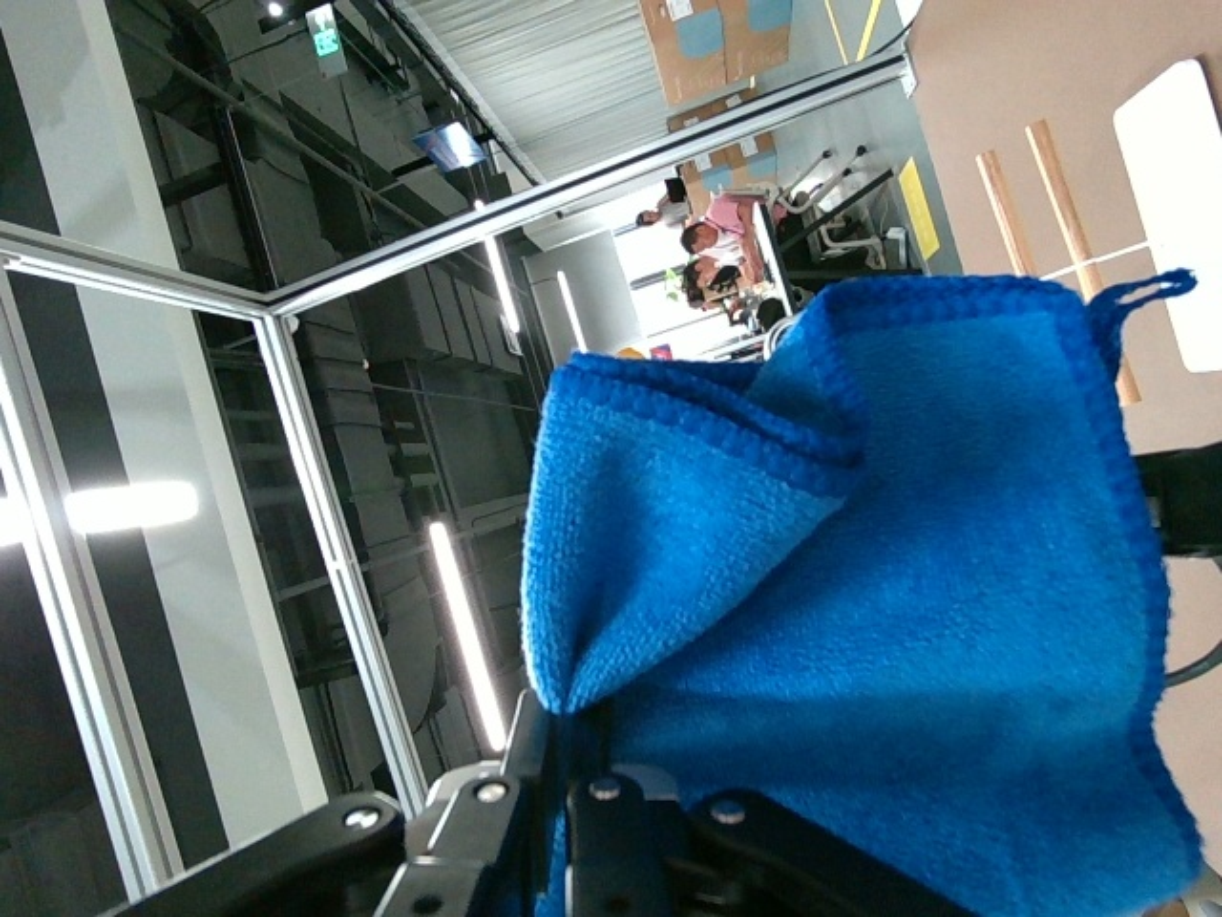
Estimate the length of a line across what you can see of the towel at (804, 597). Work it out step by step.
Physical size ≈ 12.1 cm
Edges: (523, 601), (1167, 592)
Apparent size = sqrt((1167 - 523)^2 + (601 - 592)^2) = 644 px
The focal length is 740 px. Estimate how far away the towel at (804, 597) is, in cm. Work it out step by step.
Depth = focal length * physical size / apparent size = 740 * 12.1 / 644 = 13.9 cm
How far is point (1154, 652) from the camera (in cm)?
13.9
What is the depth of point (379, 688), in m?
1.34
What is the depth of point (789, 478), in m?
0.13
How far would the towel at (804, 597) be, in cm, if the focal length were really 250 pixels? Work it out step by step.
Depth = focal length * physical size / apparent size = 250 * 12.1 / 644 = 4.7 cm
